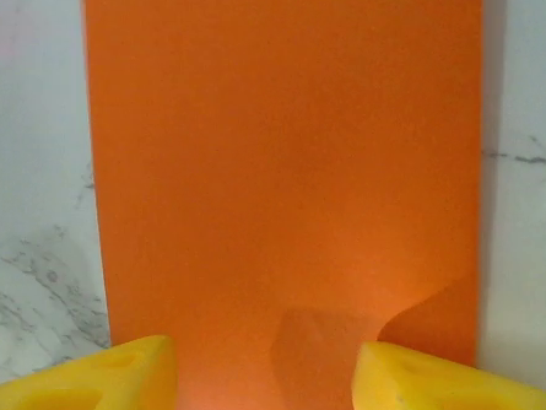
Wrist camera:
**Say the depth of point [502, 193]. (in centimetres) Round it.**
8 centimetres

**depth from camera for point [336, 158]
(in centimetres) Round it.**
9 centimetres

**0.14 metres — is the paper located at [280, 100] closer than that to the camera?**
Yes

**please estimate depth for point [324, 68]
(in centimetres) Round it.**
9 centimetres

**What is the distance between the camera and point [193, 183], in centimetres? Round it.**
11 centimetres

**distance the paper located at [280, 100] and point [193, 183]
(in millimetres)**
31 millimetres

